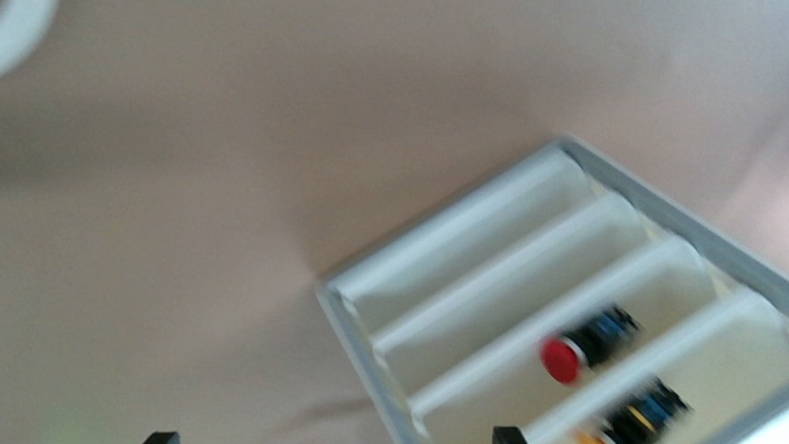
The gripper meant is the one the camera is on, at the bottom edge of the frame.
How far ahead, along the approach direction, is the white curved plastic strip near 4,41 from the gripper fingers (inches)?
4.8 in.
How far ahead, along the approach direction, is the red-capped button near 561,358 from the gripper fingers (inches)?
9.6 in.
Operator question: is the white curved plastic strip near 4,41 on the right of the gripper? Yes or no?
No.
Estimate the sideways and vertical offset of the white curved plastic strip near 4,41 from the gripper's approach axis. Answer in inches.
7.2 in left, then 6.2 in up.
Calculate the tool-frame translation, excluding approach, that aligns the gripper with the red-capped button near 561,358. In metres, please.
0.157 m right, then 0.051 m down.
